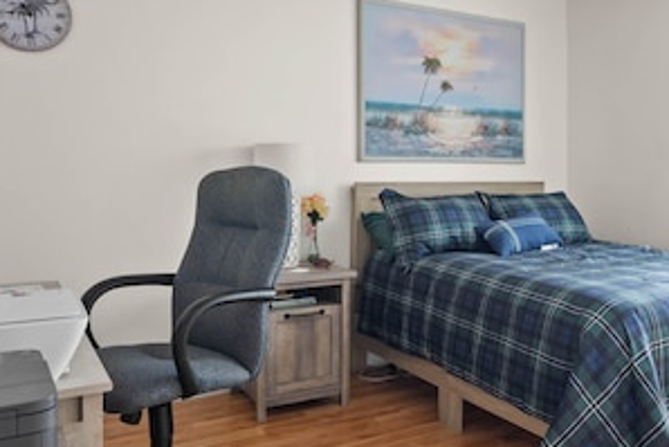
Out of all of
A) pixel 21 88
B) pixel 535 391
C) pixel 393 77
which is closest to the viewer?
pixel 535 391

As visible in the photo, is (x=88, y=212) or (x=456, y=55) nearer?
(x=88, y=212)

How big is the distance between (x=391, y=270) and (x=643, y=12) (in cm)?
231

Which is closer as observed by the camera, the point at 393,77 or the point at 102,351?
the point at 102,351

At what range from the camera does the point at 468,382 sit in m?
3.11

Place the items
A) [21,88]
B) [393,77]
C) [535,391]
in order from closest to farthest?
[535,391] < [21,88] < [393,77]

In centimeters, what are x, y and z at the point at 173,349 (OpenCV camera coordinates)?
(-47, 38, 228)

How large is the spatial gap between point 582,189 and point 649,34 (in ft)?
3.87

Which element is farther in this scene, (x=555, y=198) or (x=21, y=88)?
(x=555, y=198)

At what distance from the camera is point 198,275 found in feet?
9.09

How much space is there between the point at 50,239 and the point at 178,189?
0.61 m

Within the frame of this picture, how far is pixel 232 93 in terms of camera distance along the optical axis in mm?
3808

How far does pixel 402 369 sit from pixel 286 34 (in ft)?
6.46

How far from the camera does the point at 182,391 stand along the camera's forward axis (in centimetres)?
233

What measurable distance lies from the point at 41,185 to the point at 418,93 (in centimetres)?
210

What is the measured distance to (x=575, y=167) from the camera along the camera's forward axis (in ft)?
15.5

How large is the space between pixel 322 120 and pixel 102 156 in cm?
116

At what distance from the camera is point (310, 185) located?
4.03m

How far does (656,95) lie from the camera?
13.2 feet

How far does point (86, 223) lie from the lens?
3579mm

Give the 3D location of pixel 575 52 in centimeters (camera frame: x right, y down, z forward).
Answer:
(173, -122, 464)

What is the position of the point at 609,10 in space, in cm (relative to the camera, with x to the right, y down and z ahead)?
(185, -144, 431)

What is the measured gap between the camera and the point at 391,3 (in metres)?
4.10
